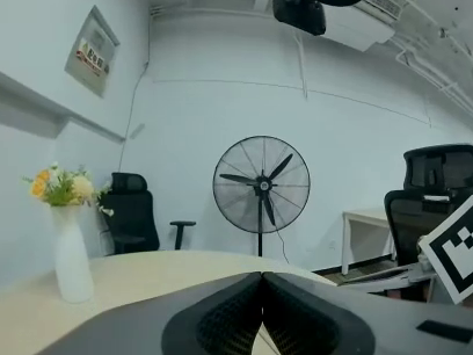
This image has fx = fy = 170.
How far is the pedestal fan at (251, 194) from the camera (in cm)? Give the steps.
True size ≈ 80.7 cm
Endpoints: (227, 219), (296, 151)
Size in pixels = √((296 - 227)² + (219 - 151)²) = 97 px
Depth = focal length × true size / size in pixels = 170 × 80.7 / 97 = 141.4 cm
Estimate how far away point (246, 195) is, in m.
1.43
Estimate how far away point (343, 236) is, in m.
1.96
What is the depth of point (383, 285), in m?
0.15
